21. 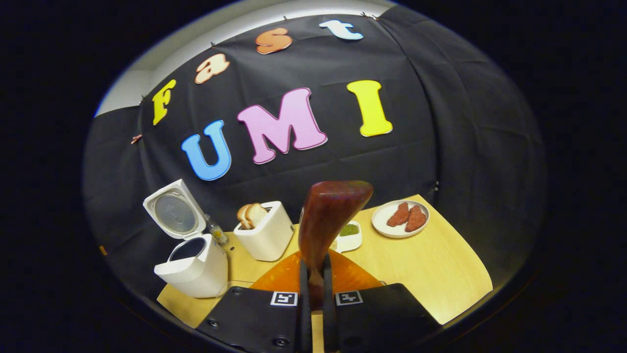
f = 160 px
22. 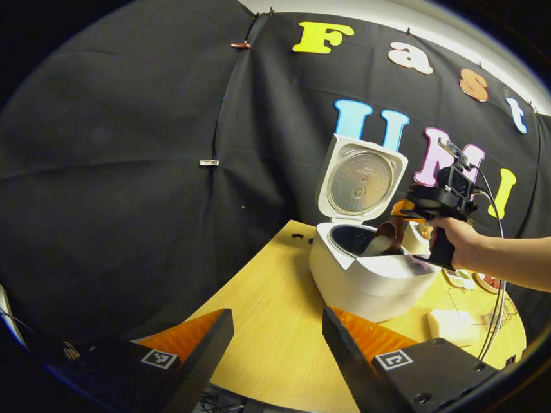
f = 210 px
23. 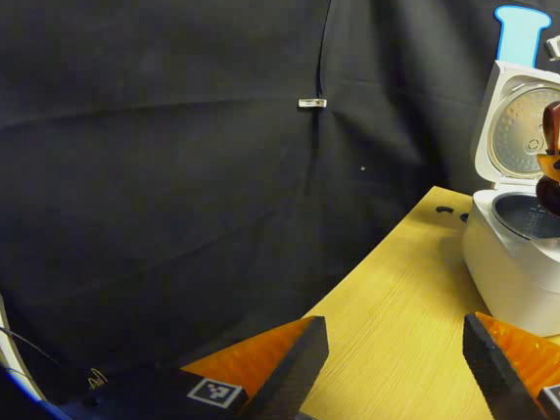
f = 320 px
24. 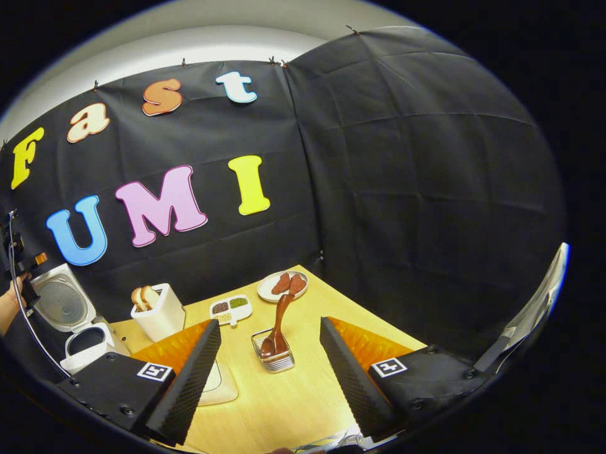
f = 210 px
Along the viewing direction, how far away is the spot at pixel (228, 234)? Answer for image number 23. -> About 85.5 cm.
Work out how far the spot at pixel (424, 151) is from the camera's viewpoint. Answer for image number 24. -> About 64.0 cm.
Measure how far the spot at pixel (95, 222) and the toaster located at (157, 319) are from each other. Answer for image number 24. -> About 56.0 cm.
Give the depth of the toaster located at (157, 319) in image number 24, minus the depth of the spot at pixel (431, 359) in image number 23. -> 10.9 cm.
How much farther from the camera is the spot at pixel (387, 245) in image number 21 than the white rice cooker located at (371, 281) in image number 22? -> 9.8 cm.
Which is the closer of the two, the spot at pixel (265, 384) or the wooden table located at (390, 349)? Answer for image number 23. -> The spot at pixel (265, 384).
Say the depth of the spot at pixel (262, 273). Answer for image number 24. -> About 98.6 cm.
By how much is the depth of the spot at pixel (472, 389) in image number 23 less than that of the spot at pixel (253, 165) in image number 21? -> 43.8 cm.
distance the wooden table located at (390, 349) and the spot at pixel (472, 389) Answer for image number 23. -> About 12.4 cm.
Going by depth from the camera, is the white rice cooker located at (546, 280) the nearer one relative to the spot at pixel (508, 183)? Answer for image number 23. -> Yes.
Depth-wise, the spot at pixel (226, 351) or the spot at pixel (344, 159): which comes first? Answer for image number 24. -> The spot at pixel (226, 351).
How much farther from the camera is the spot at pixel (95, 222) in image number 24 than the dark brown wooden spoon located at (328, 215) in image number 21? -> 42.8 cm.
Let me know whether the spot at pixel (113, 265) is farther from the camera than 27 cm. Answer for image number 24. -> Yes.
